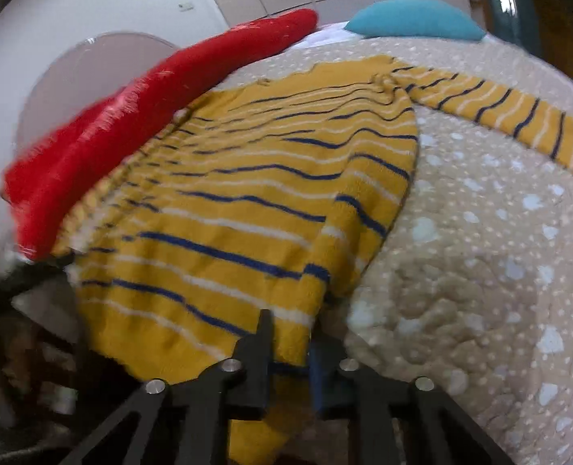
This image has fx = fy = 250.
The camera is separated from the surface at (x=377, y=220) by 5.4 inches.
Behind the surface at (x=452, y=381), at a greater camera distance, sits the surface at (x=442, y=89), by 5.1 inches.
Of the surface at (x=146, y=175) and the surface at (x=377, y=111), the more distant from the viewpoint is the surface at (x=146, y=175).
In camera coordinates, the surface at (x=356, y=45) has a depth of 17.5 inches.
